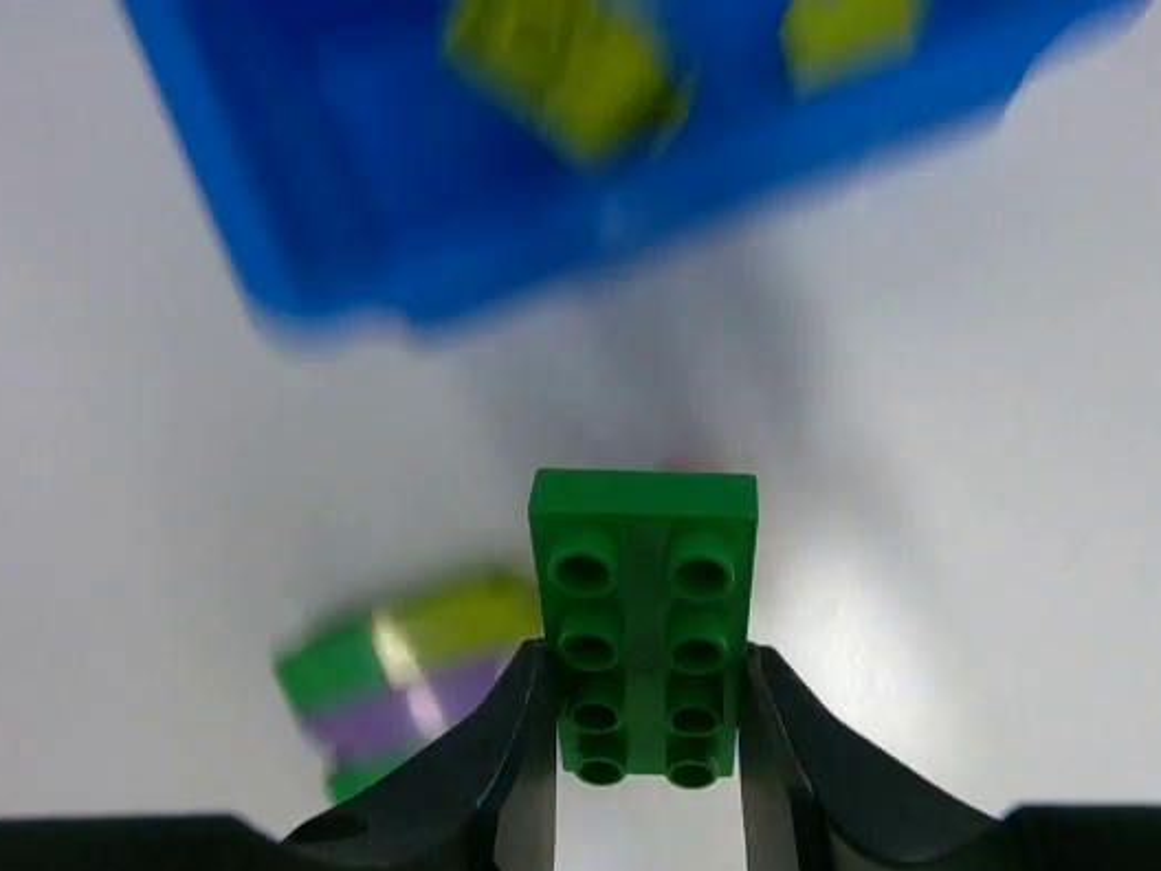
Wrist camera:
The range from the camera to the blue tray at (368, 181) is 26.0 centimetres.
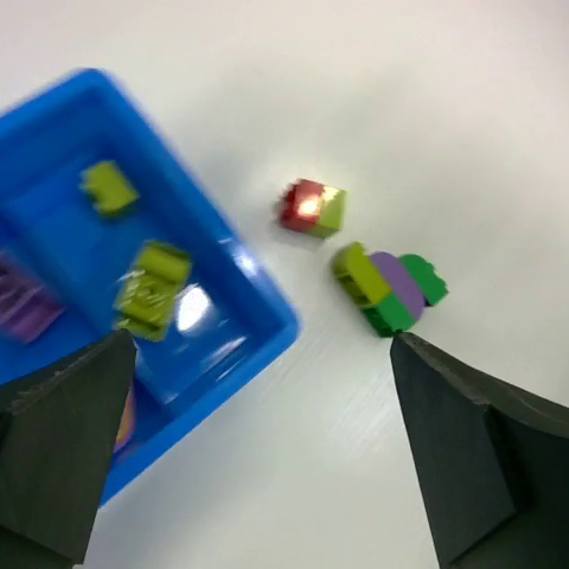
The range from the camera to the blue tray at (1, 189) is 29.2 centimetres.
